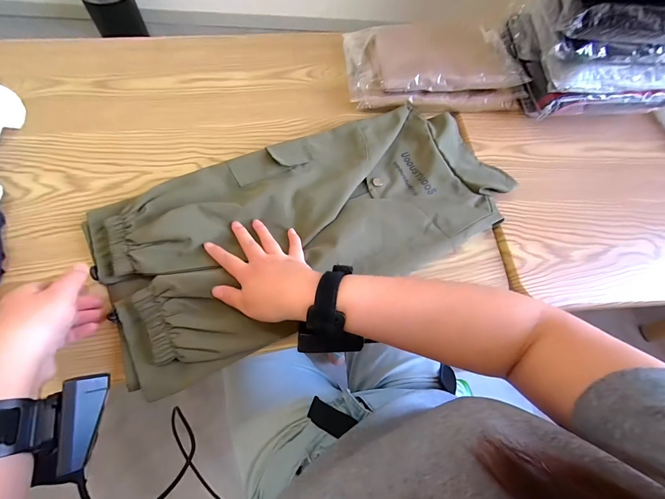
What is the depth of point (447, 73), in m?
0.515
